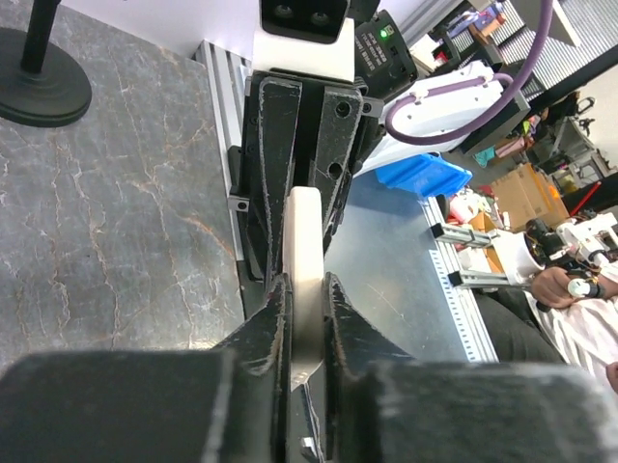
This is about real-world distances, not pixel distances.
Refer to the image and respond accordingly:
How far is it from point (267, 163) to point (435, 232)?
69.6cm

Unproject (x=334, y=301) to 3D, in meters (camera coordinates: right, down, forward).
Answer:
(0.006, 0.020, 0.113)

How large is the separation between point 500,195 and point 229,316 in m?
3.465

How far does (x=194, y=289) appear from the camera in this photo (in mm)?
410

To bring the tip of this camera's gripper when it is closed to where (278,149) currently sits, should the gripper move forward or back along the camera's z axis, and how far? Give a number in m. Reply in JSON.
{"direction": "forward", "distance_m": 0.050}

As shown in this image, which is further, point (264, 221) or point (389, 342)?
point (264, 221)

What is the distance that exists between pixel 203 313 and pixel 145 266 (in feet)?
0.254

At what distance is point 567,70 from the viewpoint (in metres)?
3.612

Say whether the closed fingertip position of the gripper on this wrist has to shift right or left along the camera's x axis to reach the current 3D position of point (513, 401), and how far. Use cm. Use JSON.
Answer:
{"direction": "right", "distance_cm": 1.8}

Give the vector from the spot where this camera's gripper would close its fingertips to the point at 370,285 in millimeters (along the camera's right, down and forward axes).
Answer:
(91, 66, 462)

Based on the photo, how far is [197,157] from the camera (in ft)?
1.621

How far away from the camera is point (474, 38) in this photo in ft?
9.509

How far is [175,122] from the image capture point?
496mm

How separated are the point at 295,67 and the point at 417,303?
0.555 meters

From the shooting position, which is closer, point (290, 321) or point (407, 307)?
point (290, 321)

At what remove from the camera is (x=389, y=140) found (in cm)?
39.3

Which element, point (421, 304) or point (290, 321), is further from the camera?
point (421, 304)

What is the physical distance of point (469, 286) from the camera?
0.821 metres

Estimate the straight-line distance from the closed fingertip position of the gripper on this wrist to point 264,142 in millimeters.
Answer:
85

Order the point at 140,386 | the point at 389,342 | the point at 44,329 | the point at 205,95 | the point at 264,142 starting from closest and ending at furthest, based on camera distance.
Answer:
the point at 140,386
the point at 389,342
the point at 264,142
the point at 44,329
the point at 205,95

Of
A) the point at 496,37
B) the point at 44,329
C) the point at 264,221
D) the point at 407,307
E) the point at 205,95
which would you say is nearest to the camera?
the point at 264,221

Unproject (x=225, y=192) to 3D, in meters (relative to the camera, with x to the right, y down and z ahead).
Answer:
(-0.118, -0.053, 0.500)

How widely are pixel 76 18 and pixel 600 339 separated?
1.245 m

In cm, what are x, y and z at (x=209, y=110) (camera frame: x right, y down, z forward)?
(-15.3, -17.8, 54.7)

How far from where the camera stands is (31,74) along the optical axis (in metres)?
0.375

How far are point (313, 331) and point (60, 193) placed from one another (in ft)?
1.130

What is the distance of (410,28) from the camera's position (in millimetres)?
714
